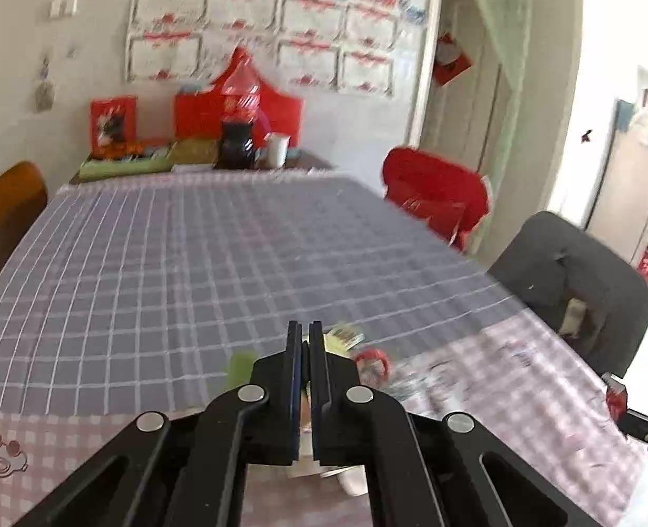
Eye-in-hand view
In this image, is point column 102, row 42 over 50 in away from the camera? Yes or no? no
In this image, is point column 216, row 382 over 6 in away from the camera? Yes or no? yes
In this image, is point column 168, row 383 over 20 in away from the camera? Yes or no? no
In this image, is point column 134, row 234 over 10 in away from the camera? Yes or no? yes
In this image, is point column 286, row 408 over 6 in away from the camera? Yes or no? no
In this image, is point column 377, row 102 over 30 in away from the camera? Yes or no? yes
